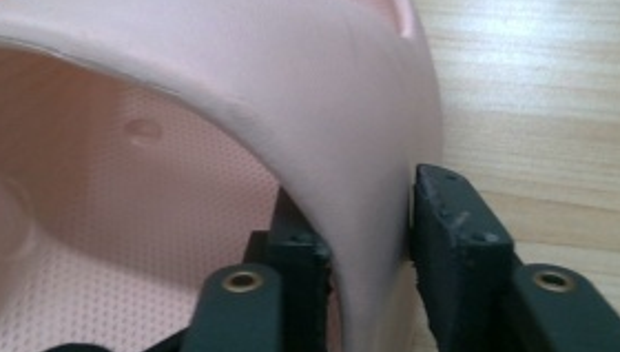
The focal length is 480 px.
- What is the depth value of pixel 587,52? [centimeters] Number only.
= 16.8
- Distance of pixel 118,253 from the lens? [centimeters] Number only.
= 13.2
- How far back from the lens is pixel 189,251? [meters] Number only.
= 0.136
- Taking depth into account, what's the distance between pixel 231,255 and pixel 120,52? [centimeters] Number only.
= 7.8
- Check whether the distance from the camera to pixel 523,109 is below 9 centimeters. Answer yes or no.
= No.
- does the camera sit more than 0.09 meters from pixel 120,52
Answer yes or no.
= No.
